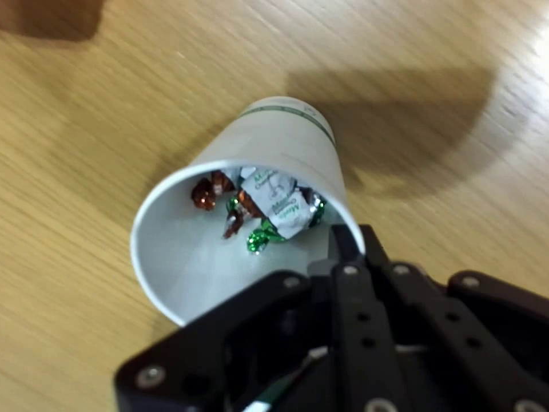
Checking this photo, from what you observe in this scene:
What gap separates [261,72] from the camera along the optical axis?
0.234 metres

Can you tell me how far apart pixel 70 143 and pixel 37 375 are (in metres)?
0.223

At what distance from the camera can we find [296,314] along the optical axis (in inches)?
4.67

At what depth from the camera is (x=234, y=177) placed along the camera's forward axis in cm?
20.1

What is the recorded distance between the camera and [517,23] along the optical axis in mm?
206

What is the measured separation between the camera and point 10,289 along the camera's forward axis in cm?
32.9

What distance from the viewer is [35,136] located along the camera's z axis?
0.272 meters

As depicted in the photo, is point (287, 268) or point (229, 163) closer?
point (229, 163)

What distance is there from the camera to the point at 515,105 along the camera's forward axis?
0.725 ft

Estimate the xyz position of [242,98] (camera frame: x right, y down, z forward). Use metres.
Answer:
(-0.019, -0.062, 0.241)

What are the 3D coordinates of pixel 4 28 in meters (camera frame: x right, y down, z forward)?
(-0.158, -0.104, 0.246)

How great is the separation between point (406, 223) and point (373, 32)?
0.365 ft

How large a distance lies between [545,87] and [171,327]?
0.285 m

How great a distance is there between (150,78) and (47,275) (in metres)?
0.177

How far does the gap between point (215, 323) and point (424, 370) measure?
0.158 ft

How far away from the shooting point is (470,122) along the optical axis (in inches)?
8.95

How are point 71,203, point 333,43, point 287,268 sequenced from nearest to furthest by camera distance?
point 287,268, point 333,43, point 71,203

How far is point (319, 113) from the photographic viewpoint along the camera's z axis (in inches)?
9.35

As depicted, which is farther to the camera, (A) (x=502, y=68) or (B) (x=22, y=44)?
(B) (x=22, y=44)

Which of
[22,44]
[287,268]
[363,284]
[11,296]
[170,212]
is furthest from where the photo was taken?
[11,296]

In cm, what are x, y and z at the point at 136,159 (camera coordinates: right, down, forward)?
(-8.8, -2.9, 26.7)

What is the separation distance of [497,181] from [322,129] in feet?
0.354

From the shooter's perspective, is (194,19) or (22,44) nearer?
(194,19)
